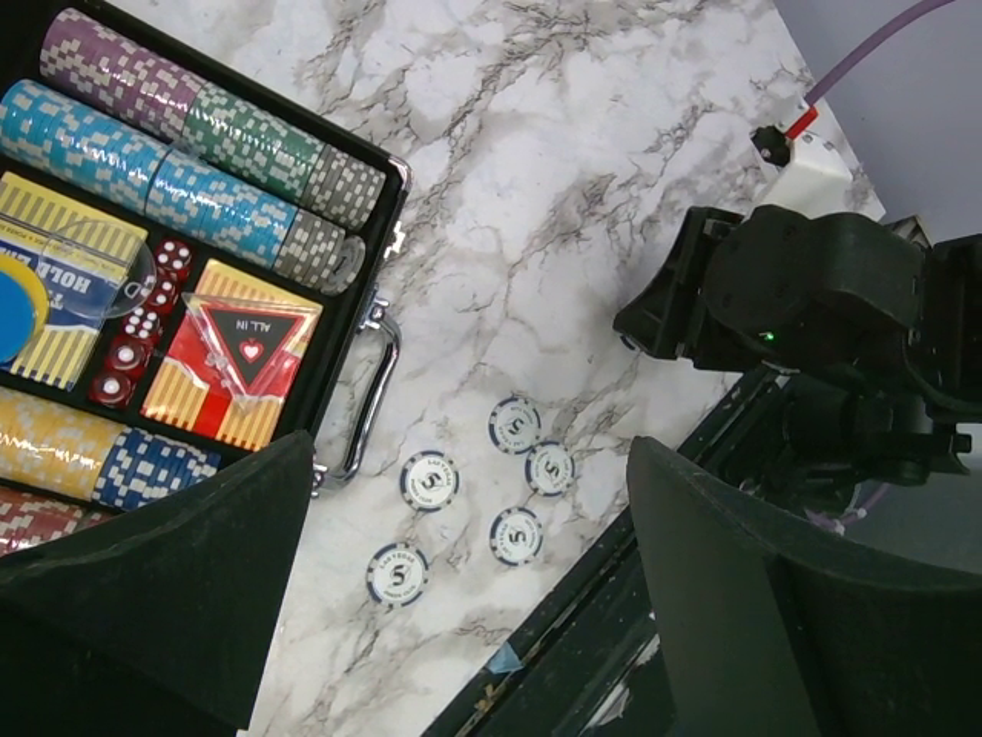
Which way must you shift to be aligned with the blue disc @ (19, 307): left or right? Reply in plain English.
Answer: Looks like left.
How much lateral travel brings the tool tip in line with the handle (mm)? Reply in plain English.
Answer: About 65 mm left, I think.
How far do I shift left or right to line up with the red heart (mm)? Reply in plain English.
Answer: About 125 mm left, I think.
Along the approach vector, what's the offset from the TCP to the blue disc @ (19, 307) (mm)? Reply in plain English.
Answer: About 123 mm, forward only.
